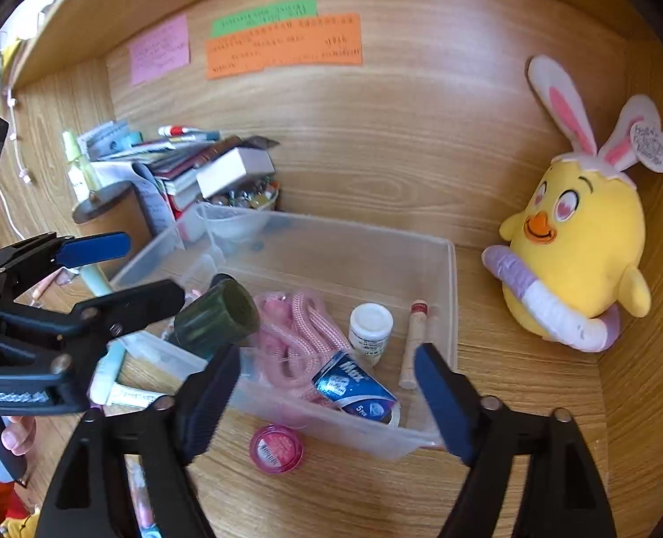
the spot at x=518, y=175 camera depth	25.0 centimetres
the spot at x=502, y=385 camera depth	18.4 centimetres
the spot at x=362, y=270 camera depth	25.5 centimetres
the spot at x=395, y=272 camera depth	24.4 centimetres
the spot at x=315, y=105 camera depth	28.0 centimetres
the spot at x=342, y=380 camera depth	15.3 centimetres
